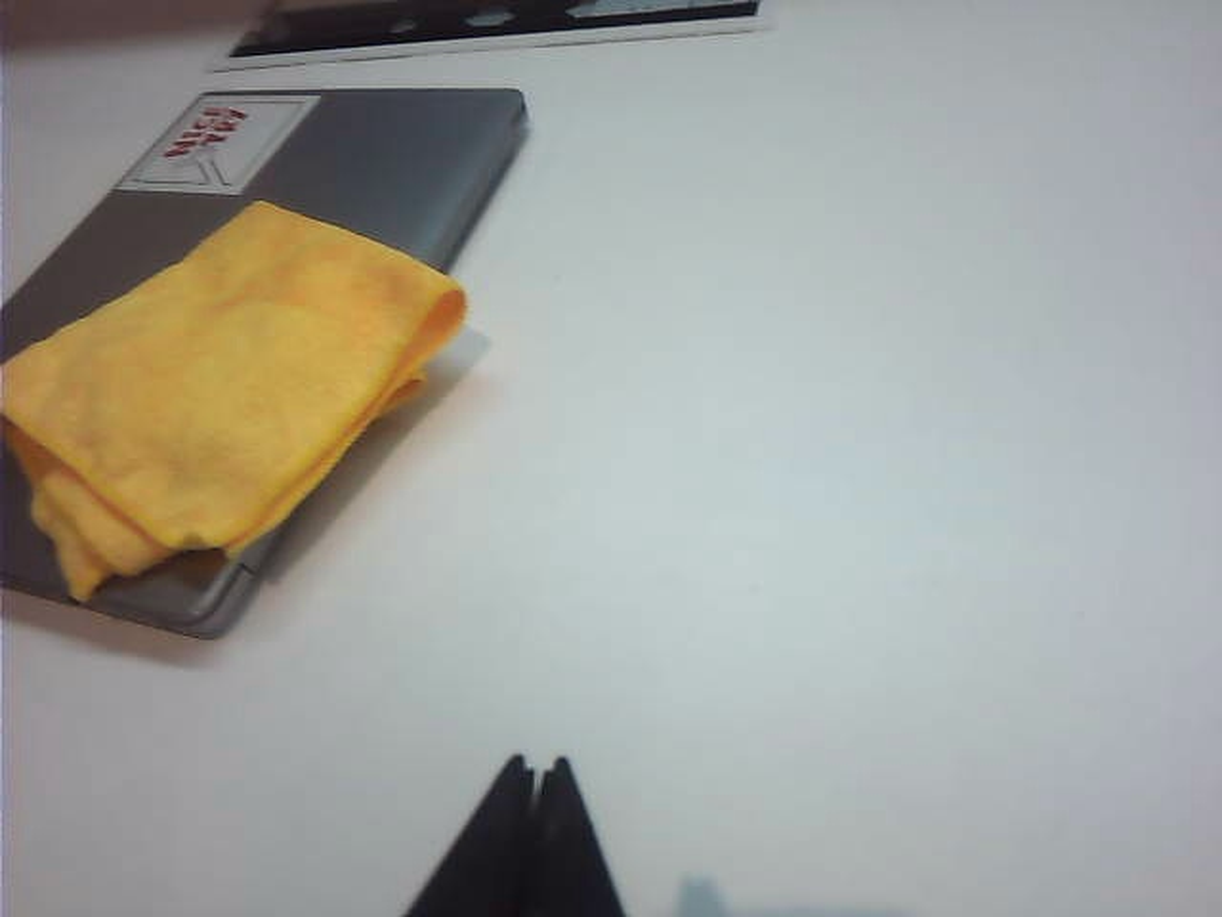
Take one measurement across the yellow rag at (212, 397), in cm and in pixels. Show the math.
True span ≈ 18.1 cm
Edge pixels: (32, 514), (423, 263)
Span in the image = √((423 − 32)² + (514 − 263)²) = 465 px
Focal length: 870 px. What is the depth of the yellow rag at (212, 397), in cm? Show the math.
Distance from the camera = focal length × true span ÷ span in the image = 870 × 18.1 ÷ 465 = 33.9 cm
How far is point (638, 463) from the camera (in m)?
0.34
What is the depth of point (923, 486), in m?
0.31
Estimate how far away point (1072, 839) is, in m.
0.23
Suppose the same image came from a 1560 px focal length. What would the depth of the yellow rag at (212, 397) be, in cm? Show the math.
Distance from the camera = focal length × true span ÷ span in the image = 1560 × 18.1 ÷ 465 = 60.7 cm
